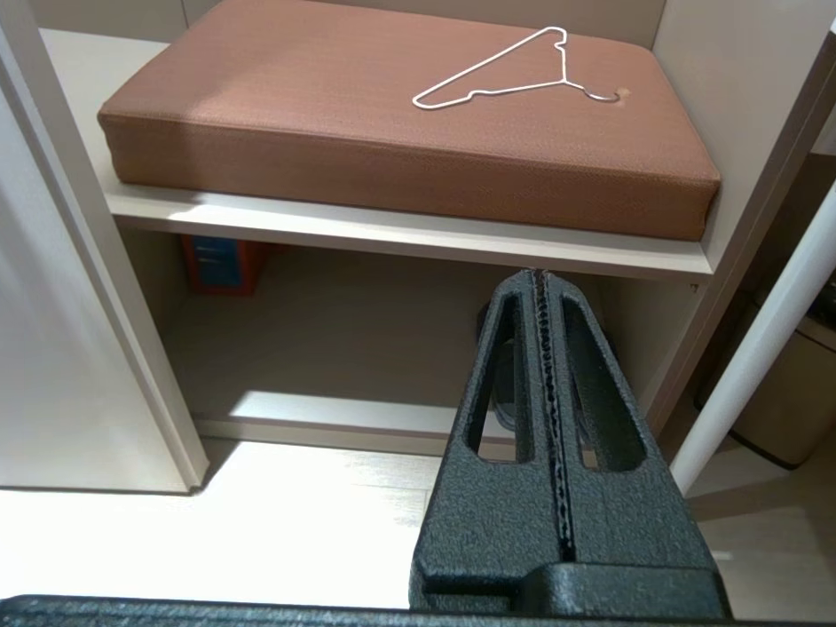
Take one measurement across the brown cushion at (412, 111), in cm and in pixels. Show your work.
Actual size: about 66.0 cm
Edge pixels: (127, 82), (700, 141)
Size in pixels = sqrt((700 - 127)^2 + (141 - 82)^2) = 576 px
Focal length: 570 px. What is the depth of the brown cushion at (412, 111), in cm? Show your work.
Depth = focal length * actual size / size in pixels = 570 * 66.0 / 576 = 65.3 cm
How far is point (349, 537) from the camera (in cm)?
80.4
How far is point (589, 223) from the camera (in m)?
0.664
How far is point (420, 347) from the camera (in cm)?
98.9
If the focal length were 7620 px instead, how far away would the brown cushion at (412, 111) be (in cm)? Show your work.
Depth = focal length * actual size / size in pixels = 7620 * 66.0 / 576 = 873.1 cm
